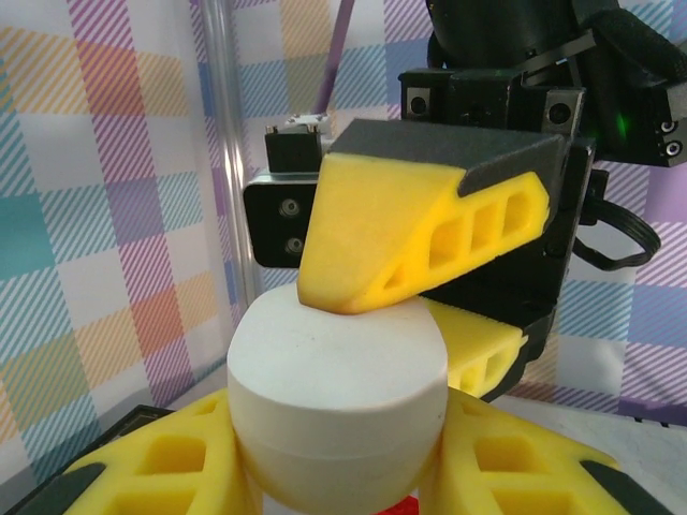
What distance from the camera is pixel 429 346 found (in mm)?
73

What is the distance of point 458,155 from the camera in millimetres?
83

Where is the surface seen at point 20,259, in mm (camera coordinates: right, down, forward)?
(-360, 0, 475)

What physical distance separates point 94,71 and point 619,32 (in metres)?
0.586

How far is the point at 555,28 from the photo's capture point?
17.3cm

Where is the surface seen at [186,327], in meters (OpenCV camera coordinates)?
(-0.258, 0.118, 0.717)

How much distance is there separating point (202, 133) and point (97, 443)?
19.62 inches

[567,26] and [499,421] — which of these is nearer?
[499,421]

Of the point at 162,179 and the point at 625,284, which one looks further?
the point at 162,179

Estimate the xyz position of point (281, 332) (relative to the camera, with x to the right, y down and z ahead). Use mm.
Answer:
(-10, 14, 78)

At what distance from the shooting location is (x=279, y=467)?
65 millimetres

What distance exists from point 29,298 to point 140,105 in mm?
305

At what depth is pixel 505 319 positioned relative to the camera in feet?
0.431

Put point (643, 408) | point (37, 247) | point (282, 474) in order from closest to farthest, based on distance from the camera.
point (282, 474)
point (37, 247)
point (643, 408)

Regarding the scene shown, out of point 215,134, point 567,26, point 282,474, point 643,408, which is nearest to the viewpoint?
point 282,474

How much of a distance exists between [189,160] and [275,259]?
585 mm

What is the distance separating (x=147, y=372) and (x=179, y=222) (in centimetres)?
24.2

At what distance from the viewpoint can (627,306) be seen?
23.26 inches

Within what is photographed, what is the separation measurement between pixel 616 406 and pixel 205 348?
67.8 cm

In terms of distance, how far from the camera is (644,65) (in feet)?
0.564

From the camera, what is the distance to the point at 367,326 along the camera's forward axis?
0.078 m

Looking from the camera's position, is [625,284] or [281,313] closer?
[281,313]

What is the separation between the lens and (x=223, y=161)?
766 mm
